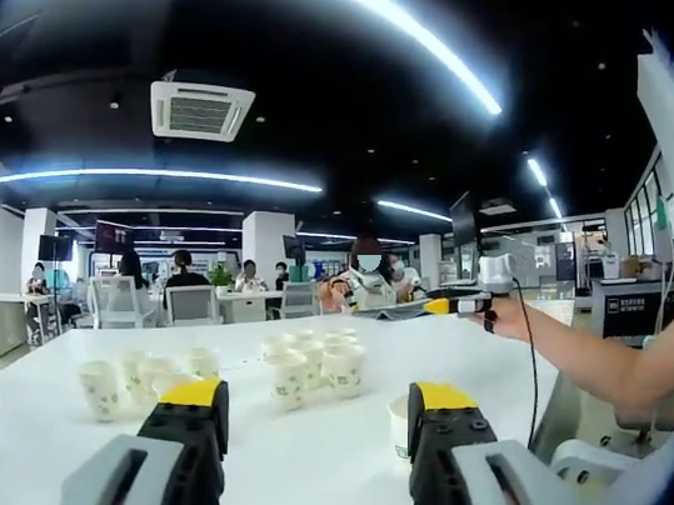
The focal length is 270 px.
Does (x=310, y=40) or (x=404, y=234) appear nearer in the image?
(x=310, y=40)

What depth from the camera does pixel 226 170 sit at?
3.732 m

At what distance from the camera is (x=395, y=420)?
0.661 ft

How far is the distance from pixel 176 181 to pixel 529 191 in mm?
6833

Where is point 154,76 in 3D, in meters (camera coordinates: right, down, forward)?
(-1.616, -1.636, 1.558)

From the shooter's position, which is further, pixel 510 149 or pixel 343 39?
pixel 510 149

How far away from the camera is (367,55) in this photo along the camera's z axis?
177.7 centimetres

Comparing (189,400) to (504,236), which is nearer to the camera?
(189,400)

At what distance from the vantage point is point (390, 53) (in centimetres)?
173.2

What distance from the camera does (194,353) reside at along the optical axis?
390 mm

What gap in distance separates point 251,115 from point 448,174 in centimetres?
320.6

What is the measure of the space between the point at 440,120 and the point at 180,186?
4.304 meters

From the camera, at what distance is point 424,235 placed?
5.723 meters

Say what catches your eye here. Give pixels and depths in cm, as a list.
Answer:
- white table [303, 451]: 24.7 cm
- lone cup [398, 426]: 19.8 cm

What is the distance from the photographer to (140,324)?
160.1 cm

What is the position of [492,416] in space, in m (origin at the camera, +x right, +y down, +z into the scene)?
(0.229, 0.233, 0.278)

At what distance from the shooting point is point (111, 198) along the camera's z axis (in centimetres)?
388.3

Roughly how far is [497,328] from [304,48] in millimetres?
2282
